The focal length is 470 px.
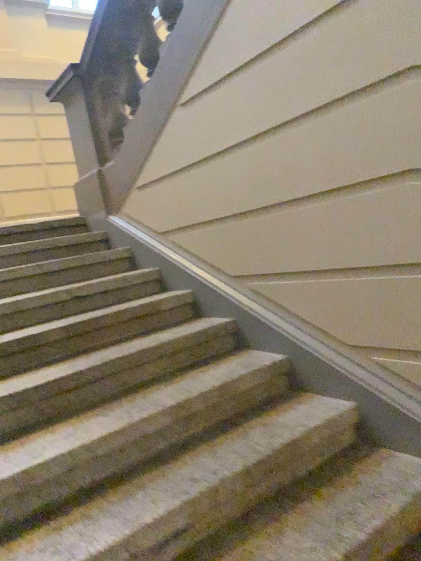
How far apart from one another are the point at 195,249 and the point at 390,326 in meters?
1.22

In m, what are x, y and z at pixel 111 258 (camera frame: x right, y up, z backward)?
(-0.63, 0.10, -3.00)

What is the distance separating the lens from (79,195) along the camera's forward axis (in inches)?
142

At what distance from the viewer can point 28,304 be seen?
241cm

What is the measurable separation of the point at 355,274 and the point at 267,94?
822 mm

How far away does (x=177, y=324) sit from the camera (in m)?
2.42

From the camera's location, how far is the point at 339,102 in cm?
166

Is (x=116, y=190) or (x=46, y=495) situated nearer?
(x=46, y=495)

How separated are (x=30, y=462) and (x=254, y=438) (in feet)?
2.45

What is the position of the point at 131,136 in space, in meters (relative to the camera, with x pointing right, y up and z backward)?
(-0.49, 0.88, -2.97)

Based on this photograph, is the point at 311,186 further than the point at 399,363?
Yes

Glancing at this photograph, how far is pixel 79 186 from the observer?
3.59 m

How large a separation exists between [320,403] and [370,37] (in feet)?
4.35

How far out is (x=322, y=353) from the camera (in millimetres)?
1900

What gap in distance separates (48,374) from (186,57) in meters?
1.64

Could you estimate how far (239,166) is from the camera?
2166 mm

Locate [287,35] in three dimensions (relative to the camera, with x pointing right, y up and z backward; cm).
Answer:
(30, 91, -179)

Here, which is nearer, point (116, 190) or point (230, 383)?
point (230, 383)

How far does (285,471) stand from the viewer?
5.08 feet

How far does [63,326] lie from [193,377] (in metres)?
0.67

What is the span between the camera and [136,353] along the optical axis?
6.51ft

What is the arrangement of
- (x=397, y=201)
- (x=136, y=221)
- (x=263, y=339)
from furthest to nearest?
(x=136, y=221), (x=263, y=339), (x=397, y=201)

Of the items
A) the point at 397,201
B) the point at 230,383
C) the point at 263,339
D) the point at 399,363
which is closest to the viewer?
the point at 397,201
